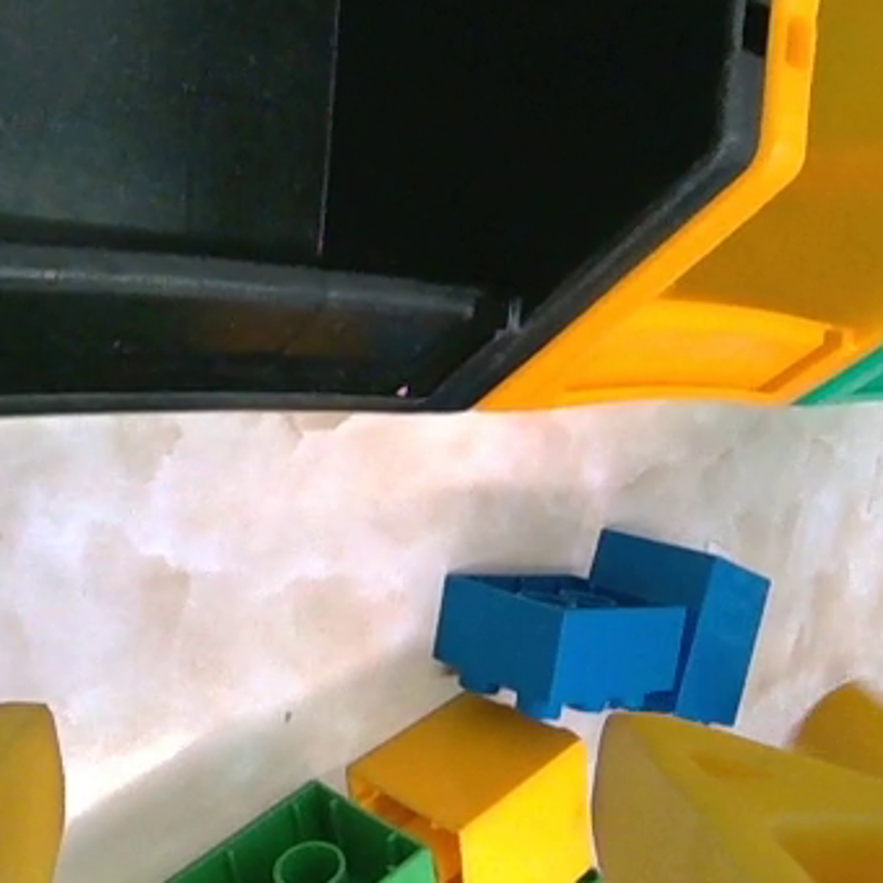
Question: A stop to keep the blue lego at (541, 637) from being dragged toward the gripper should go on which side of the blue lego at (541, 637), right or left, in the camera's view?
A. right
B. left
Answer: B. left

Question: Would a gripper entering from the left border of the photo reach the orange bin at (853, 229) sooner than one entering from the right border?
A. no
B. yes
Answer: A. no

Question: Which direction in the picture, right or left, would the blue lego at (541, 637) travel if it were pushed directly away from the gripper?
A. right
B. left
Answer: A. right

